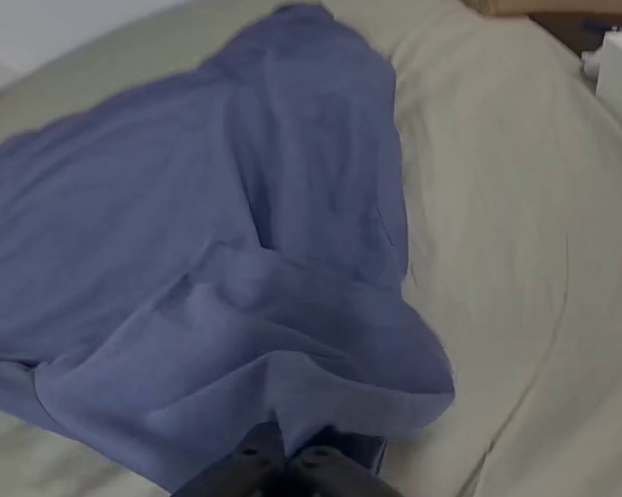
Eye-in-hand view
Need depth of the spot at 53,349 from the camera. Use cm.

23.0

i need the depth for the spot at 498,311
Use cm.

20.1

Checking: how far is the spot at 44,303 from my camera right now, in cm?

26.3

